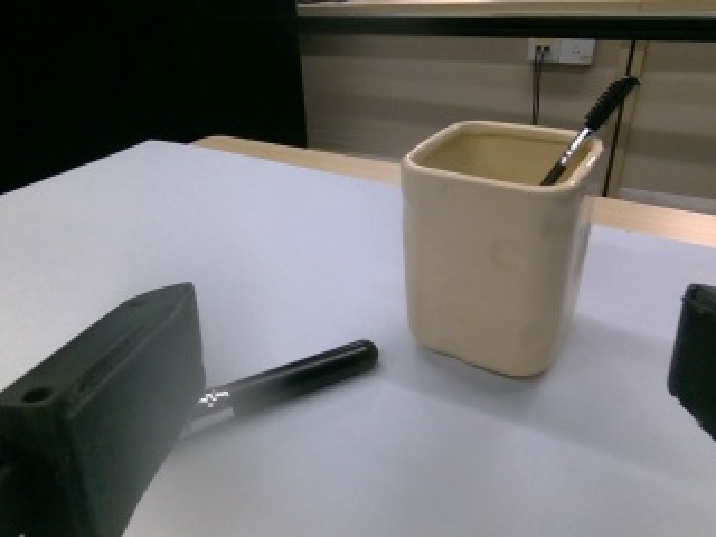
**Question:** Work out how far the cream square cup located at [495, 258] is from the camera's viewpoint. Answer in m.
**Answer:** 0.208

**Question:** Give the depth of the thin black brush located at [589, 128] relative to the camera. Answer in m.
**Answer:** 0.227

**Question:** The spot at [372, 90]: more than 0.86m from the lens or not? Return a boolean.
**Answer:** true

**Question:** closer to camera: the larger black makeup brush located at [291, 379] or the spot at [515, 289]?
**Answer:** spot at [515, 289]

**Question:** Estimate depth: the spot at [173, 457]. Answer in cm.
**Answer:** 23.0

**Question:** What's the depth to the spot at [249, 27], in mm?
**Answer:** 1354

